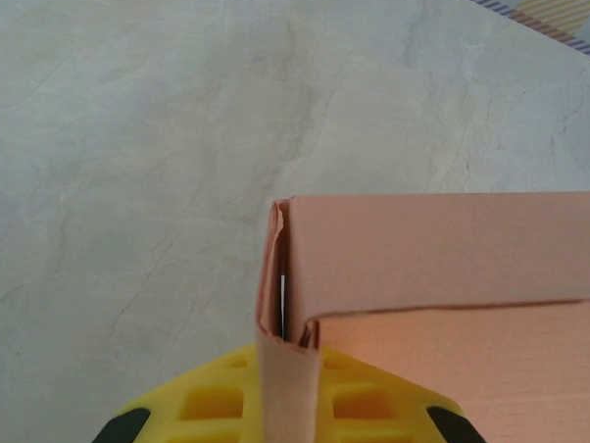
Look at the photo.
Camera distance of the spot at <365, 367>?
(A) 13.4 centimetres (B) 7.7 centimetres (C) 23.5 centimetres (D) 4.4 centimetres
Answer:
B
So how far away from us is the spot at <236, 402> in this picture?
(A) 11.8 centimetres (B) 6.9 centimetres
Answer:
B
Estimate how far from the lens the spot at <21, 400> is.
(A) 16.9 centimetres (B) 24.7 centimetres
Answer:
A
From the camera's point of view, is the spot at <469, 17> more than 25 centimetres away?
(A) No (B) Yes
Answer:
B
